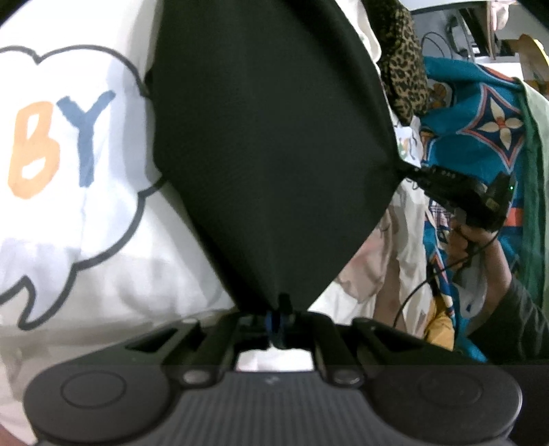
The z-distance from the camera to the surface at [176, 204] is 109 millimeters.
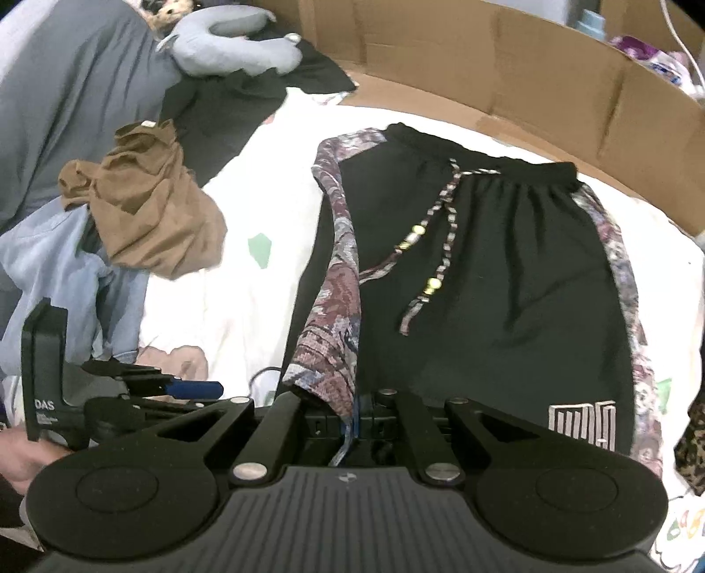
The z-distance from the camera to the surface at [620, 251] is 311 millimeters.
